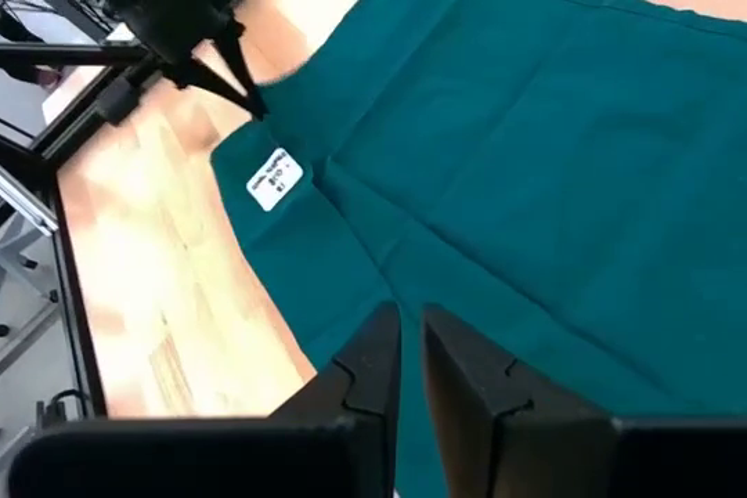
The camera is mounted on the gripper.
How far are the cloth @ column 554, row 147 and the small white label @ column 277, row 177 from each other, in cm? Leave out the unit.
23.8
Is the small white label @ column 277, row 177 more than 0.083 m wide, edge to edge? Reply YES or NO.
NO
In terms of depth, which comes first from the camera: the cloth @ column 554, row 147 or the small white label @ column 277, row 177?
cloth
